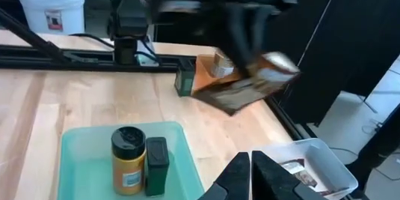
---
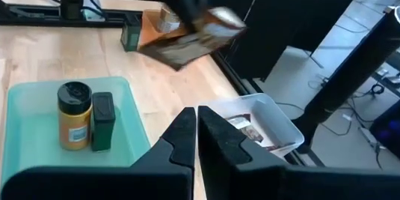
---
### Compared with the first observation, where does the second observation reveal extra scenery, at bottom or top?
bottom

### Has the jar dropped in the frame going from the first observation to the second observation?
no

